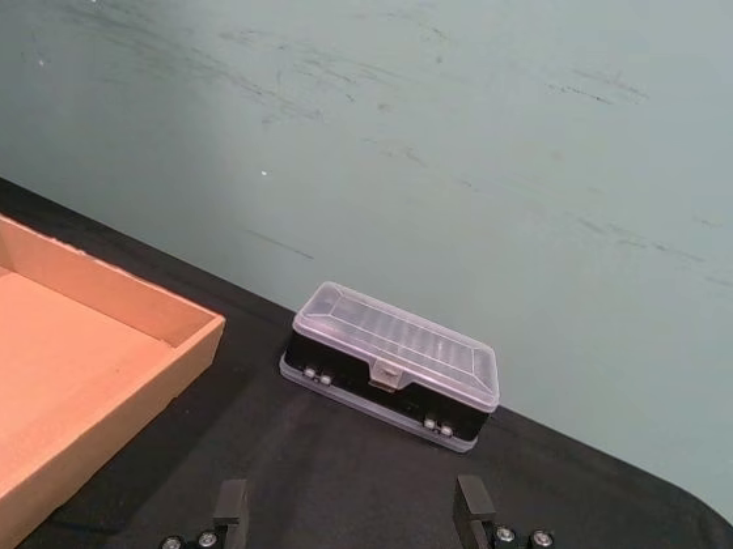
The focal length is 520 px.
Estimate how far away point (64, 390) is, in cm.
30.3
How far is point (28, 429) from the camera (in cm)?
27.0
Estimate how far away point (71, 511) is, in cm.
23.8
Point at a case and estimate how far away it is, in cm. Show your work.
Location: (394, 360)
Edge pixels: (293, 322), (497, 410)
Apparent size = √((497 − 293)² + (410 − 322)²) = 222 px
Actual size ≈ 15.6 cm
Depth = focal length × actual size ÷ apparent size = 520 × 15.6 ÷ 222 = 36.5 cm
